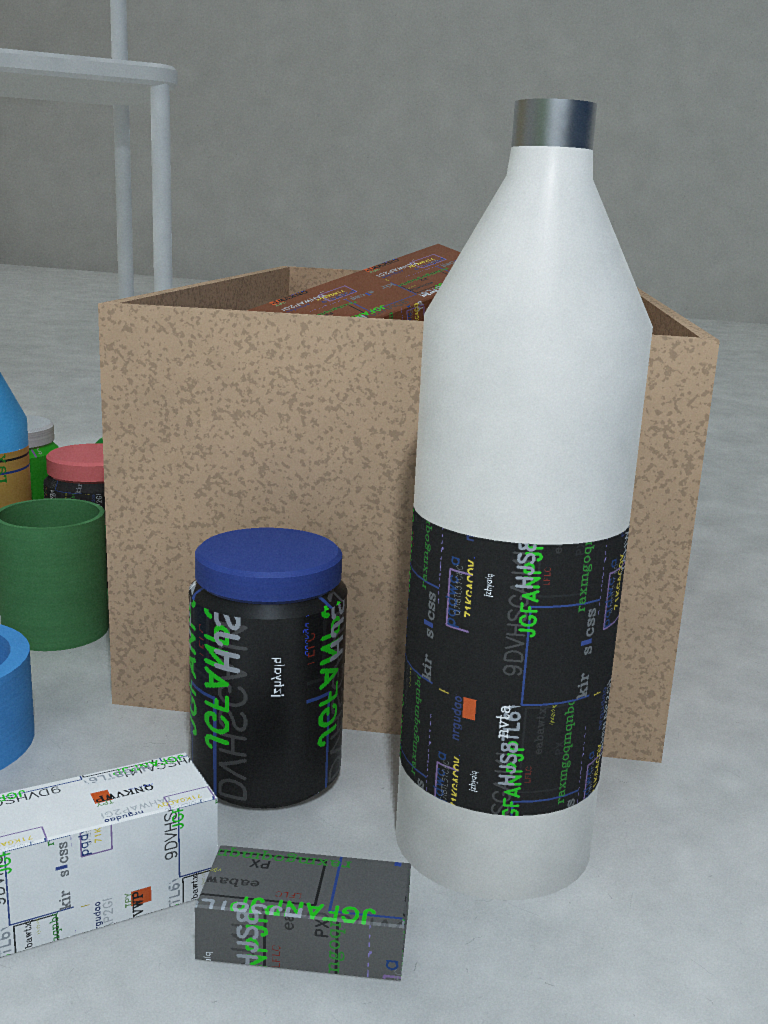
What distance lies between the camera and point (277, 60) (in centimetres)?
334.7

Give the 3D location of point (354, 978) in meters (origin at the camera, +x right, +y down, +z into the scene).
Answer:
(-0.011, 0.171, 0.372)

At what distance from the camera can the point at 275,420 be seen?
0.51 meters

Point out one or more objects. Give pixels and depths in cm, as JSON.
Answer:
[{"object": "box", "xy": [304, 912], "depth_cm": 37.0}, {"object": "jar", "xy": [267, 665], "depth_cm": 44.7}]

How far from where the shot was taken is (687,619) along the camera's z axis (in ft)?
2.38

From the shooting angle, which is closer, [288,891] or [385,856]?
[288,891]

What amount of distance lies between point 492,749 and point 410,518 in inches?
5.79

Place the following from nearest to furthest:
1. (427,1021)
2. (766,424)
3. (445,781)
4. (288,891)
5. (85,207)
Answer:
1. (427,1021)
2. (288,891)
3. (445,781)
4. (766,424)
5. (85,207)

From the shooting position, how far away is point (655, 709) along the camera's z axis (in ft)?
1.72

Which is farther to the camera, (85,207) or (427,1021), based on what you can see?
(85,207)

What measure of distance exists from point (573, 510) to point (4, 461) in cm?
43.4

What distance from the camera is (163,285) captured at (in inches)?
61.57

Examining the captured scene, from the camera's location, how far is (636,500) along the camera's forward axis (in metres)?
0.49

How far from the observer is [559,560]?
1.238 ft

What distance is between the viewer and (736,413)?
1.53 metres

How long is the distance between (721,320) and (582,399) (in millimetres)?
2863

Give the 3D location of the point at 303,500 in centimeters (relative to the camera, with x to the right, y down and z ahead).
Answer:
(-4.1, -0.6, 51.7)

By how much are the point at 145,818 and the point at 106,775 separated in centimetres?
3.4
